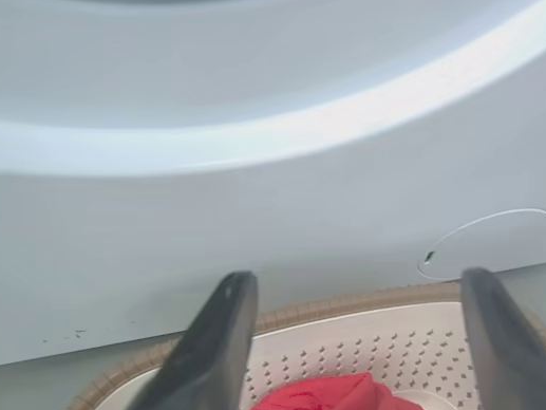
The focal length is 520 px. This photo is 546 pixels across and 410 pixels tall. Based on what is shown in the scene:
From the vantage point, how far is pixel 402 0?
23.2 centimetres

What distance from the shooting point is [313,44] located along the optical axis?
248 mm

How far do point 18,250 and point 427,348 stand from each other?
0.844 ft

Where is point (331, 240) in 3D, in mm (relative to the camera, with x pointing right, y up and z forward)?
(39, -24, 347)

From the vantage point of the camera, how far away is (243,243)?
337mm

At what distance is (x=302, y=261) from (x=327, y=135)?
12.0 cm

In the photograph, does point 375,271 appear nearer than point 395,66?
No

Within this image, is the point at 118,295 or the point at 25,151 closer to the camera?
the point at 25,151

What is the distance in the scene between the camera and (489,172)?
30.8cm

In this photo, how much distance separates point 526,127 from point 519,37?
0.181 feet

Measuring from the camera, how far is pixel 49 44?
23.6 centimetres

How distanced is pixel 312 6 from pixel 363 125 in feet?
0.21

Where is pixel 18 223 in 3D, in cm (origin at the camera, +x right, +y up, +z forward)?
(-12.8, -1.0, 29.2)

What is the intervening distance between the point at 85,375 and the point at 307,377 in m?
0.20

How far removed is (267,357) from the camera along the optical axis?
1.092ft

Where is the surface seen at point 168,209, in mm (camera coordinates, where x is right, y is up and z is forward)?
(-55, -3, 299)

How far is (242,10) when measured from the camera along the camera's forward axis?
230 mm

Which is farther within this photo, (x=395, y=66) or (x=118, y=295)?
(x=118, y=295)

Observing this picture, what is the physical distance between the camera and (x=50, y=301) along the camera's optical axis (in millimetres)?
363

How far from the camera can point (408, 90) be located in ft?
0.87

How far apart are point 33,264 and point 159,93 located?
13.7cm
